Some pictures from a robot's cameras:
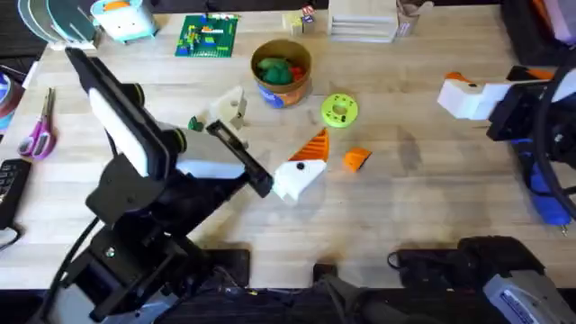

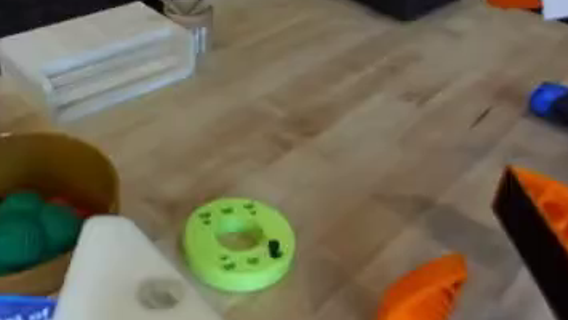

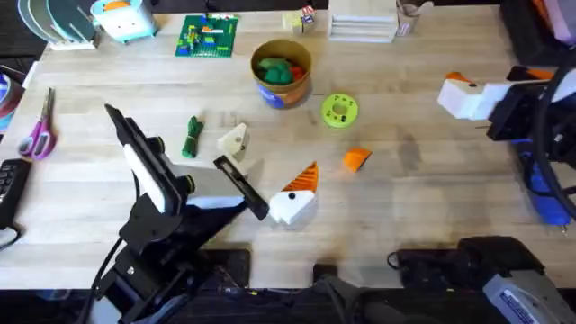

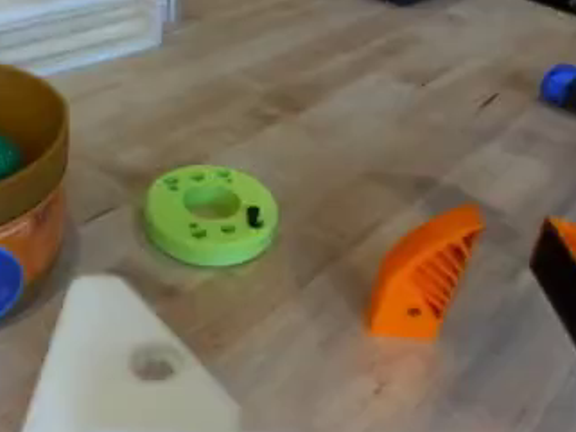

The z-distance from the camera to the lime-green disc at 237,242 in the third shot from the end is 18.4 inches.
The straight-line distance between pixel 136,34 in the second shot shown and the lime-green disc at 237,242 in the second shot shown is 11.9 inches.
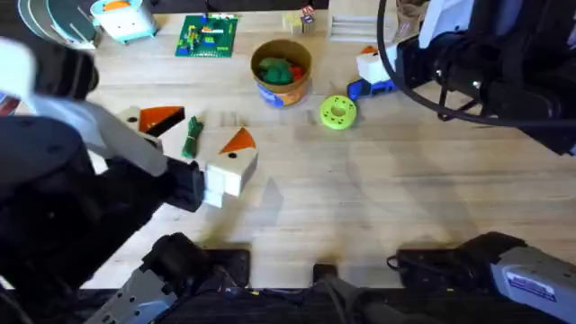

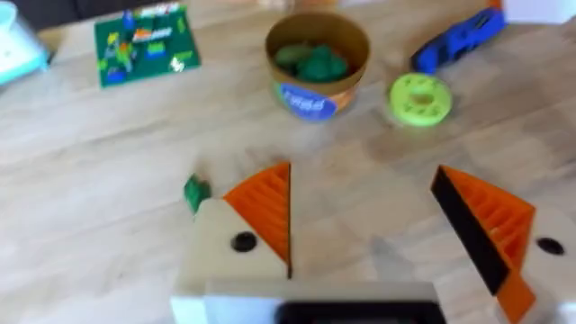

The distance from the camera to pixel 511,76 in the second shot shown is 29.9 inches.
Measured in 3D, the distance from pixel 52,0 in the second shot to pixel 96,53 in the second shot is 85.1 inches.
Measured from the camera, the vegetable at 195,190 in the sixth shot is 17.0 inches away.
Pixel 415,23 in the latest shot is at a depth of 23.8 inches.
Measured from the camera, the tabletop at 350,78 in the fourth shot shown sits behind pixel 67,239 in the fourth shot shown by 9.7 inches.
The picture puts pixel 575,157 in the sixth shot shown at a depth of 18.2 inches.
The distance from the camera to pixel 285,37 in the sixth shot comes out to 18.6 inches.
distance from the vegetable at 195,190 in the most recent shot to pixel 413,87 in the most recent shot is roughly 14.0 inches
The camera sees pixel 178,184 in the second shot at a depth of 20.8 inches.
